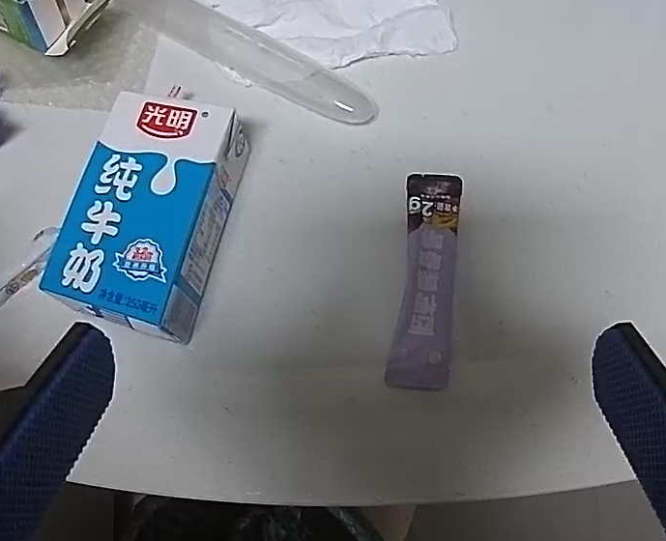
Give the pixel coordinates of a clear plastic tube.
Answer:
[248,50]

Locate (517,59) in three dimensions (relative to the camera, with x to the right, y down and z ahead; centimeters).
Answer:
(10.5, -11.7, 31.0)

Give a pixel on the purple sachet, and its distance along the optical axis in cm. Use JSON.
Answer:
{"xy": [424, 292], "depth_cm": 26.6}

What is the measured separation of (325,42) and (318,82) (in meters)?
0.03

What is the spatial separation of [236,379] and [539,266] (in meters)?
0.15

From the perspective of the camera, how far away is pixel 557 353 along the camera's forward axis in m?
0.26

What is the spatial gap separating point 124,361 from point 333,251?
0.11 metres

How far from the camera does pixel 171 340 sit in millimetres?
271

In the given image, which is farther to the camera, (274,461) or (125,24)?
(125,24)

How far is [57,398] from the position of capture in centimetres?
8.8

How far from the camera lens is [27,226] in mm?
300

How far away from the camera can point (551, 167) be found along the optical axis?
0.29 m

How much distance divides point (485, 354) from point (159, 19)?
27.5 centimetres

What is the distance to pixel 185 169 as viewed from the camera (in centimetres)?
25.6

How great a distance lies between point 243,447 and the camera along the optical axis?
255 millimetres

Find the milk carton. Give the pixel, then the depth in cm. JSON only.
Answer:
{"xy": [152, 214], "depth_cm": 24.9}

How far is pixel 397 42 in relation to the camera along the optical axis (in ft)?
1.03

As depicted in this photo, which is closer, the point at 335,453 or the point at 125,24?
the point at 335,453

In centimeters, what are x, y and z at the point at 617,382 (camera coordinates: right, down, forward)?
(5.0, 2.2, 9.8)

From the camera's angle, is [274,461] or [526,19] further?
[526,19]
